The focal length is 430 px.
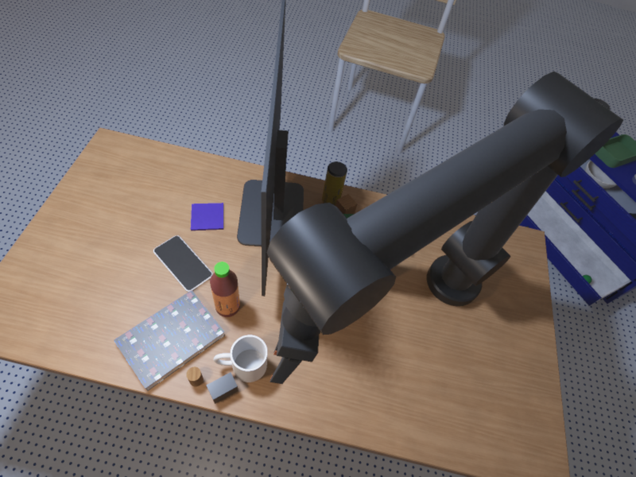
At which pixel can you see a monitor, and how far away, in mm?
(253, 187), 1222 mm

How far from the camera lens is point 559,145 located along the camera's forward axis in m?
0.584

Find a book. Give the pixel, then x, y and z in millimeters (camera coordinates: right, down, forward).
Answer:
[169,339], at (-323, 221, 947)

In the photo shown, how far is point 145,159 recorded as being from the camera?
124.8 cm

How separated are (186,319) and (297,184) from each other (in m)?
0.494

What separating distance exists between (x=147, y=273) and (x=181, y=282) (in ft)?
0.298

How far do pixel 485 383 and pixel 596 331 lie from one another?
112.9 centimetres

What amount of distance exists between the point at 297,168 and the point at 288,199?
94.8 centimetres

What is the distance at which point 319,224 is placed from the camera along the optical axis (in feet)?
1.558

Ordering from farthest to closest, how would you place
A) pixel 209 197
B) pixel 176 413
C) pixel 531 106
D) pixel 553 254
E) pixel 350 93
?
pixel 350 93 > pixel 553 254 > pixel 176 413 > pixel 209 197 > pixel 531 106

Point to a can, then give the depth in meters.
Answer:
[334, 182], 1.136 meters

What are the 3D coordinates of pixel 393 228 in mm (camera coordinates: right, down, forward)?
(85, -11, 491)

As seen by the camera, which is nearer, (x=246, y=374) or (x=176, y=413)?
(x=246, y=374)

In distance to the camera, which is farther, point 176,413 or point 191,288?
point 176,413

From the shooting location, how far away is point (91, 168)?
1209 millimetres

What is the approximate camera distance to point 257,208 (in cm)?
118.2

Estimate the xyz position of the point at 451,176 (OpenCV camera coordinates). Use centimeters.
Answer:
(16.2, -7.6, 52.9)

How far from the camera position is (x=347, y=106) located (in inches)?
95.50

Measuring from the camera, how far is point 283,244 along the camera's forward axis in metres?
0.480

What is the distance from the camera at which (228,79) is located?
96.26 inches

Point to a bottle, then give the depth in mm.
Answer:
(225, 290), 905 mm
